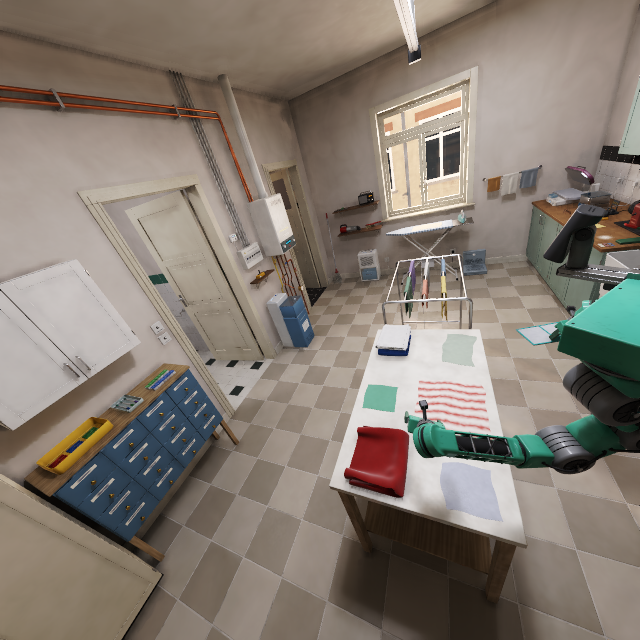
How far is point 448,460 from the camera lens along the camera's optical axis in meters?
1.06

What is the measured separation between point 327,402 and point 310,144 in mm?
4056

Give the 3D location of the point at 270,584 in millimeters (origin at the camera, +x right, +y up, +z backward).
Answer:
(-295, -1579, -1481)

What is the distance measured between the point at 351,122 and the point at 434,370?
3975 millimetres

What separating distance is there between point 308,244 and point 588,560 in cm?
500.5

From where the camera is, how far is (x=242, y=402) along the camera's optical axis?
2863mm

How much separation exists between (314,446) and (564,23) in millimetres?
5005

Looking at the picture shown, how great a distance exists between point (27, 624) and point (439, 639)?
6.051ft

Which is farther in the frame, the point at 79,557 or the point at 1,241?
the point at 1,241

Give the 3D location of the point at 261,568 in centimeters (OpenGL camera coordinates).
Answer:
(-36.7, -155.7, -155.5)

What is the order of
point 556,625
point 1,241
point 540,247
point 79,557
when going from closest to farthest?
point 556,625, point 79,557, point 1,241, point 540,247

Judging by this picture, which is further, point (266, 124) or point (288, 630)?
point (266, 124)

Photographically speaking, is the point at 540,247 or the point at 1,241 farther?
the point at 540,247

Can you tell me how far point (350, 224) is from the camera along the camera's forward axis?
4.58 meters

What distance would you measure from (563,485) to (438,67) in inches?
176.14

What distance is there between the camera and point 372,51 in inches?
119.03

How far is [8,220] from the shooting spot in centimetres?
134.2

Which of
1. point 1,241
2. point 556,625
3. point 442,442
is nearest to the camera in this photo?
point 442,442

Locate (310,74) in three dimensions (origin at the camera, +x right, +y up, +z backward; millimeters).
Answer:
(-120, 3106, -3139)

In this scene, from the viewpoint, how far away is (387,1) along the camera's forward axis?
6.962 ft

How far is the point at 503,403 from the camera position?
6.718 feet

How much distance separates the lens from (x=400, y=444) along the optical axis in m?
1.14

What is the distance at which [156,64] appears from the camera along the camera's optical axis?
201.5cm
